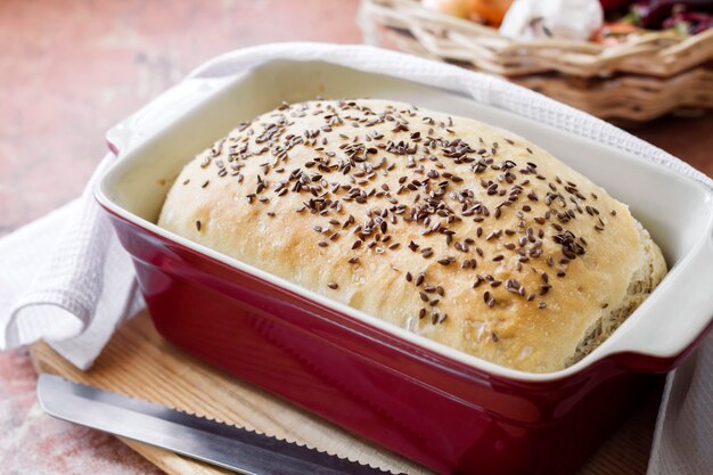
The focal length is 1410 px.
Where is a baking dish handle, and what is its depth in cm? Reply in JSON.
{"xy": [161, 113], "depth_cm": 70.4}
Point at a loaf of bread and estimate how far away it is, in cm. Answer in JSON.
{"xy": [425, 226], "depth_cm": 58.1}
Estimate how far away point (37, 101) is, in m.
0.93
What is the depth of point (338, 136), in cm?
63.2
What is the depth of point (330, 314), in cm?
55.2
